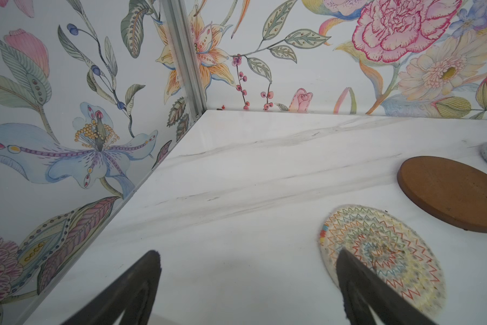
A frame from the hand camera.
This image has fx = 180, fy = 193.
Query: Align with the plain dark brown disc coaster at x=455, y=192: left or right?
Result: right
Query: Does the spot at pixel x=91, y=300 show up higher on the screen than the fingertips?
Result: no
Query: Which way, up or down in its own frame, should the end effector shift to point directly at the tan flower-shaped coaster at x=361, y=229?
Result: down
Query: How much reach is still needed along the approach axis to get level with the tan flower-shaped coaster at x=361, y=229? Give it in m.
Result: ~0.083 m
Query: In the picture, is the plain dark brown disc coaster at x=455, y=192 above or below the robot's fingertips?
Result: above
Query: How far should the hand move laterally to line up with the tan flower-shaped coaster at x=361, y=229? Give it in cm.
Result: 12.5 cm to the right
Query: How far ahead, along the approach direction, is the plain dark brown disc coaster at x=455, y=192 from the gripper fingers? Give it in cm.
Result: ~11.5 cm
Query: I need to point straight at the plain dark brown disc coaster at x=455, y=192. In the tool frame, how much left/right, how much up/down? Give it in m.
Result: 0.249 m to the right and 0.045 m down
